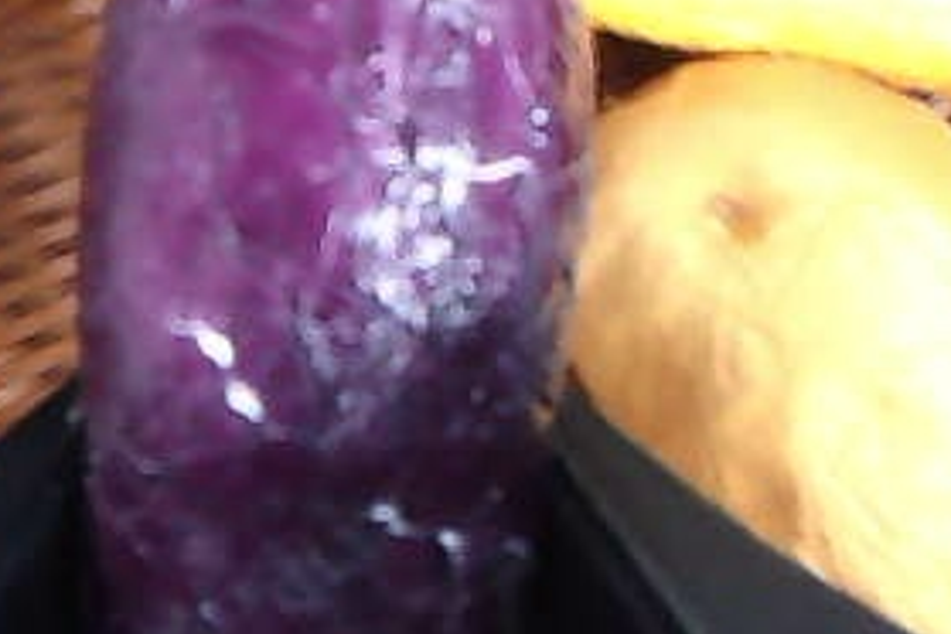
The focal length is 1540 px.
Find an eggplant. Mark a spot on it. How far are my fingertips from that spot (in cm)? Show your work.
Where the fingertips would meet: at (305, 411), depth ≈ 13.3 cm
Eggplant: at (328, 305), depth ≈ 9.1 cm
Ahead = object depth − fingertip depth = 9.1 − 13.3 = -4.2 cm
Right of the fingertips ≈ 0.1 cm
Down from the fingertips ≈ -1.5 cm
Distance = √(ahead² + right² + down²) = √((-4.2)² + 0.1² + (-1.5)²) = 4.5 cm
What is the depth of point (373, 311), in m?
0.092
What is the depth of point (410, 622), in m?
0.098
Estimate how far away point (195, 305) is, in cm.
9.3
